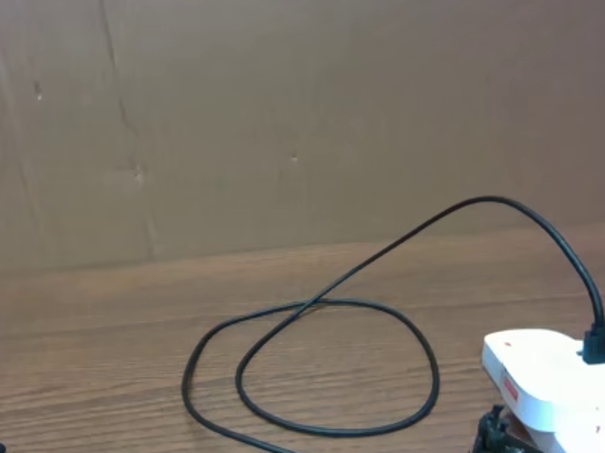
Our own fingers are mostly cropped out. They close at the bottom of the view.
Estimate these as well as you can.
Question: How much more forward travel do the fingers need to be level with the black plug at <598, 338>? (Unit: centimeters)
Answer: 16.4 centimeters

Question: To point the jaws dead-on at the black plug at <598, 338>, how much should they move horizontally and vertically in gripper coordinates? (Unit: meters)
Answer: 0.205 meters right, 0.078 meters down

